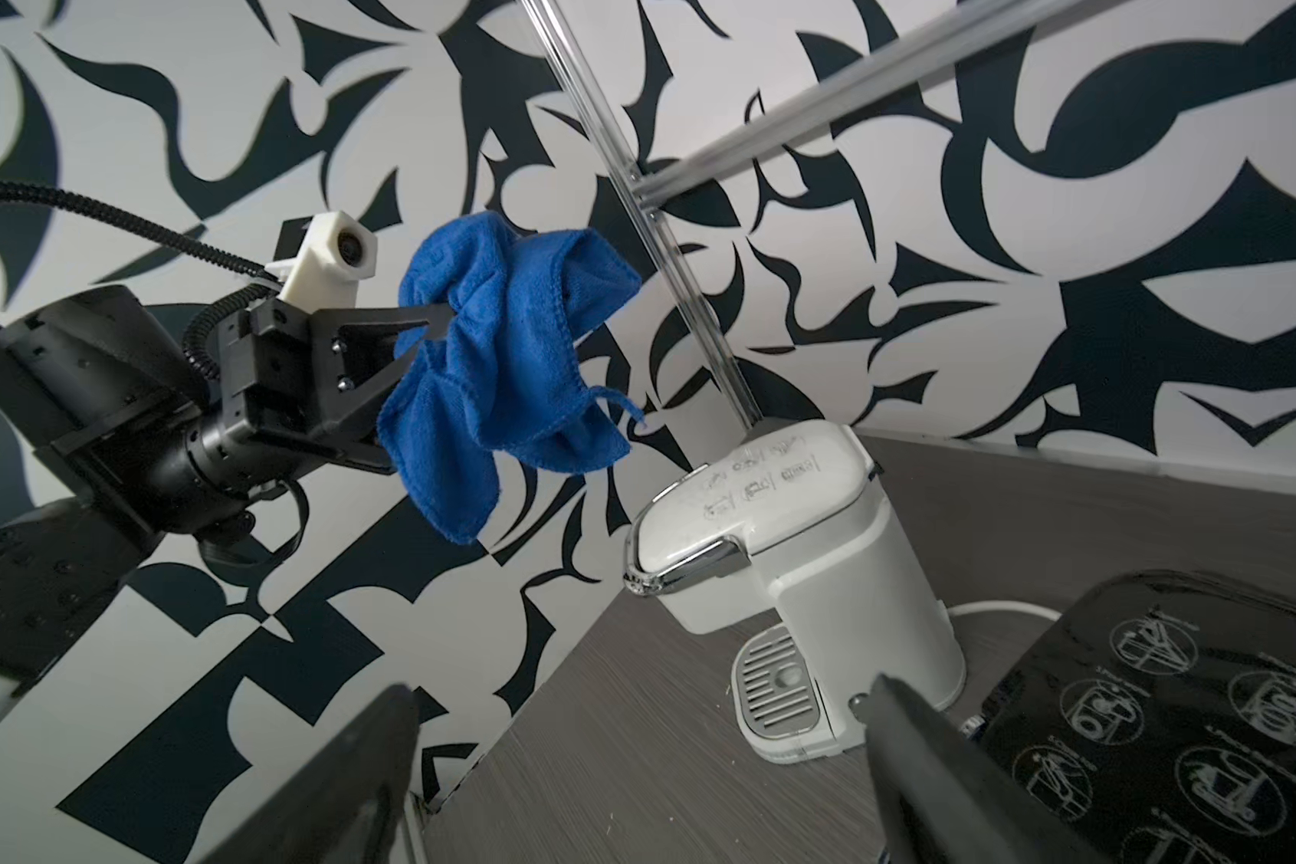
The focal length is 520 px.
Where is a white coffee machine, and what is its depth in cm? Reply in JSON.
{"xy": [773, 530], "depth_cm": 35.1}
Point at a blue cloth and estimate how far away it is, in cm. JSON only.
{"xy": [492, 389], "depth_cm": 25.0}
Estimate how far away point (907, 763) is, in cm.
8.4
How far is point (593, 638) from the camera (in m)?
0.717
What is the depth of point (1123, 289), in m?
0.443
